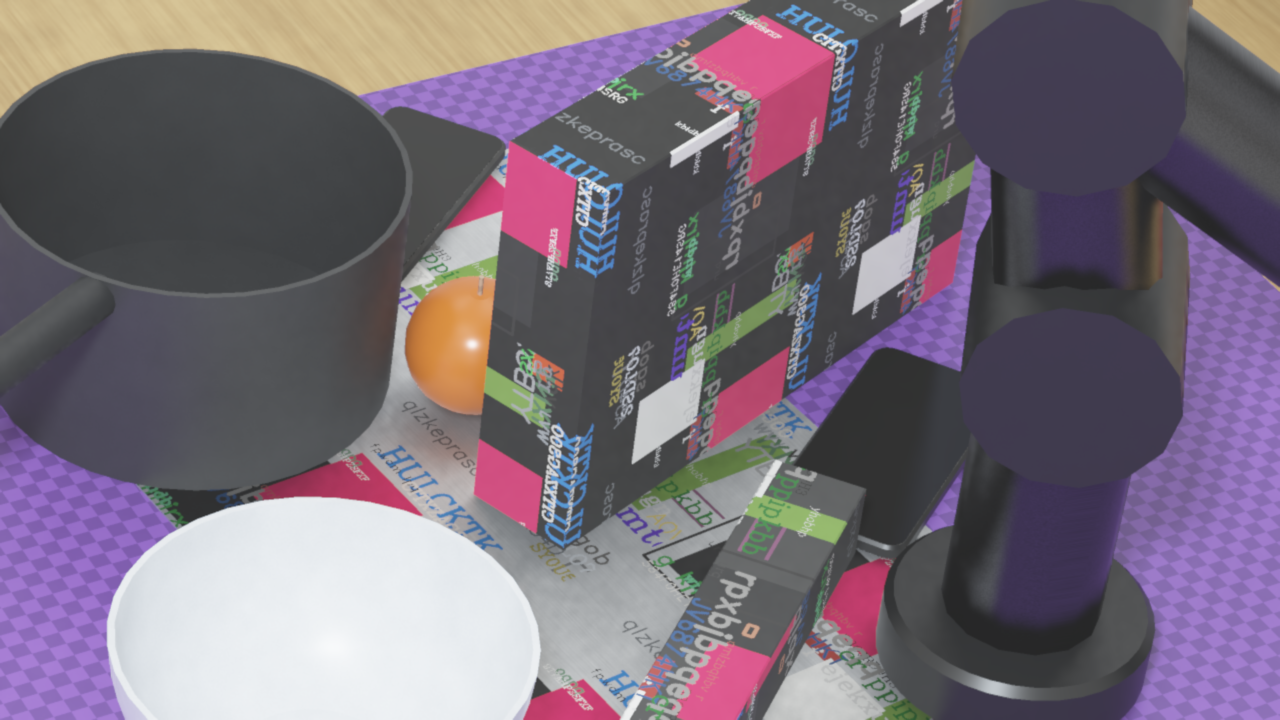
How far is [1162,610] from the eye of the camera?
2.028 m

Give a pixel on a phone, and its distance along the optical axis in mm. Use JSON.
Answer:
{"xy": [893, 445], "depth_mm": 2091}

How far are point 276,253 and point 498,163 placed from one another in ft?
0.479

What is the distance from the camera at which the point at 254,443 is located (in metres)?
2.014

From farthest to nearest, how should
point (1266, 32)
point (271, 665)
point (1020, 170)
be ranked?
point (1266, 32) > point (271, 665) > point (1020, 170)

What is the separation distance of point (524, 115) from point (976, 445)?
1.564 feet

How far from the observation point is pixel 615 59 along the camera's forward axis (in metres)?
2.347

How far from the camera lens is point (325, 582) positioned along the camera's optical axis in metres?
1.918

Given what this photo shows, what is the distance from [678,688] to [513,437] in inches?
6.86

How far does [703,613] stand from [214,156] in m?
0.383

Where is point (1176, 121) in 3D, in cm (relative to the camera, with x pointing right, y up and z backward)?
(21.5, 9.6, -174.1)

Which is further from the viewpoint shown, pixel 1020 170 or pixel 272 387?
pixel 272 387

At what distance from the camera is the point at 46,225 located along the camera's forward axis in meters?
2.119

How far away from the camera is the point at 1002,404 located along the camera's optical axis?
1.837 m

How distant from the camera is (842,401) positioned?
6.935 ft

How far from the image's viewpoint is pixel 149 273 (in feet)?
7.038

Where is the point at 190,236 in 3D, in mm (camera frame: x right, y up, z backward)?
(-225, 62, -2169)
